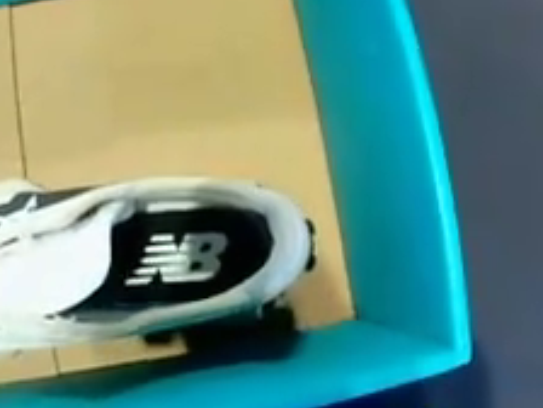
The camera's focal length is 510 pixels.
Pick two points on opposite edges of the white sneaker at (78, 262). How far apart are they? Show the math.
Real size ≈ 7.2 cm
Edges: (70, 190), (88, 340)
Size in the image = √((88 - 70)² + (340 - 190)²) = 151 px
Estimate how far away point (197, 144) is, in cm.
34.4
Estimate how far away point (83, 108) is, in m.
0.335
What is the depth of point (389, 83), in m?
0.243
